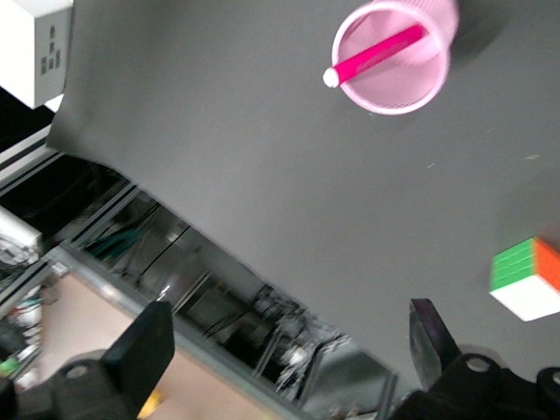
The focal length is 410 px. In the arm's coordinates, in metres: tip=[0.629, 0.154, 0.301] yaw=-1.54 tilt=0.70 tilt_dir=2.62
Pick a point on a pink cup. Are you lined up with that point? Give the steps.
Pink cup: at (399, 74)
Spot straight below the gripper: (422, 76)
Error right in the image ≈ -0.024 m
Error up in the image ≈ -0.009 m
Image right, in the arm's axes = (cos(yaw), sin(yaw)) = (cos(-1.54), sin(-1.54)) = (0.031, -1.000)
Image up, in the arm's axes = (-sin(yaw), cos(yaw)) = (1.000, 0.031)
Move = error right · image right + error up · image up = -0.024 · (0.031, -1.000) + (-0.009) · (1.000, 0.031) = (-0.010, 0.024) m
Target = tip + move = (0.629, 0.154) + (-0.010, 0.024) = (0.619, 0.178) m
Length of the move = √((-0.010)² + 0.024²) = 0.026 m
Lined up (within 0.02 m)? 0.026 ≥ 0.02, so no
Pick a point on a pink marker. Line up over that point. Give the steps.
Pink marker: at (378, 57)
Spot straight below the gripper: (422, 76)
Error right in the image ≈ -0.032 m
Error up in the image ≈ 0.025 m
Image right, in the arm's axes = (cos(yaw), sin(yaw)) = (cos(-1.54), sin(-1.54)) = (0.031, -1.000)
Image up, in the arm's axes = (-sin(yaw), cos(yaw)) = (1.000, 0.031)
Move = error right · image right + error up · image up = -0.032 · (0.031, -1.000) + 0.025 · (1.000, 0.031) = (0.024, 0.033) m
Target = tip + move = (0.629, 0.154) + (0.024, 0.033) = (0.653, 0.187) m
Length of the move = √(0.024² + 0.033²) = 0.041 m
Lined up before moving (within 0.02 m)? 0.041 ≥ 0.02, so no
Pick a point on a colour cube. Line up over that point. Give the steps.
Colour cube: at (534, 279)
Spot straight below the gripper: (422, 76)
Error right in the image ≈ 0.149 m
Error up in the image ≈ -0.213 m
Image right, in the arm's axes = (cos(yaw), sin(yaw)) = (cos(-1.54), sin(-1.54)) = (0.031, -1.000)
Image up, in the arm's axes = (-sin(yaw), cos(yaw)) = (1.000, 0.031)
Move = error right · image right + error up · image up = 0.149 · (0.031, -1.000) + (-0.213) · (1.000, 0.031) = (-0.208, -0.156) m
Target = tip + move = (0.629, 0.154) + (-0.208, -0.156) = (0.421, -0.002) m
Length of the move = √((-0.208)² + (-0.156)²) = 0.260 m
Lined up before moving (within 0.02 m)? 0.260 ≥ 0.02, so no
